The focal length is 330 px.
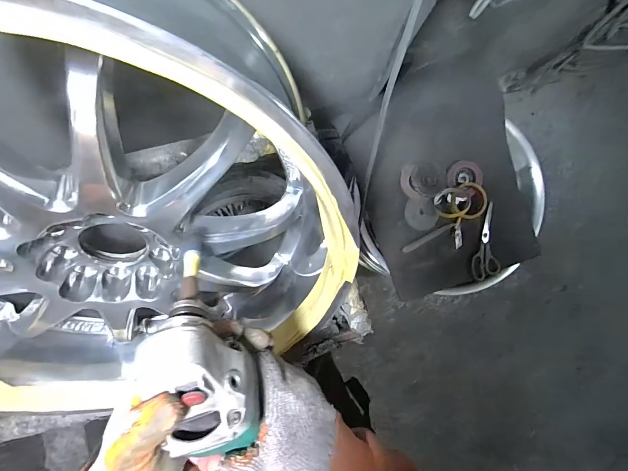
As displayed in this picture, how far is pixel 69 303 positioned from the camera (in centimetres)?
34.9

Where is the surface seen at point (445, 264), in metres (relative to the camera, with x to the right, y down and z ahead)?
(0.327, 0.071, 0.818)

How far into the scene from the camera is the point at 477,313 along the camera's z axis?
3.929ft

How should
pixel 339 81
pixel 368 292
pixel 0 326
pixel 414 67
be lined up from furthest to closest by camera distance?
pixel 368 292 > pixel 414 67 > pixel 339 81 > pixel 0 326

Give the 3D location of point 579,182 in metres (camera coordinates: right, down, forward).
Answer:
(1.008, -0.203, 1.255)

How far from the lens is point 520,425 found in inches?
49.68

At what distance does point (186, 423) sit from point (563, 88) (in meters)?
1.475

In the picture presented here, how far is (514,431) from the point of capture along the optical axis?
1.274 metres

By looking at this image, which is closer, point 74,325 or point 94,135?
point 94,135

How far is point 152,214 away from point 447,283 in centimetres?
73.4

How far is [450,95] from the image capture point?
821mm

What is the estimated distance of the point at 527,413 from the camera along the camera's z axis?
3.958 feet

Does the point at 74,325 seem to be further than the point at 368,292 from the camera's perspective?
No

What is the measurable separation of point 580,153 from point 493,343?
76.7cm

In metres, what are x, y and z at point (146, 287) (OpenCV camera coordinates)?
(-0.189, 0.058, 0.373)

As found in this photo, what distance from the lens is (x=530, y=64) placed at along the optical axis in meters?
1.000

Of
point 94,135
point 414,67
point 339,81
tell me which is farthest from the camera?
point 414,67

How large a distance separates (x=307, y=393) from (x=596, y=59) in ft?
4.783

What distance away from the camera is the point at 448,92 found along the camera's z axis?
2.701 feet

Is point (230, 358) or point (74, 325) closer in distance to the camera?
point (230, 358)

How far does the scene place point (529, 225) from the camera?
81.9cm

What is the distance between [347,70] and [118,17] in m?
0.651

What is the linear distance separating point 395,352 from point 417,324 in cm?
13.0
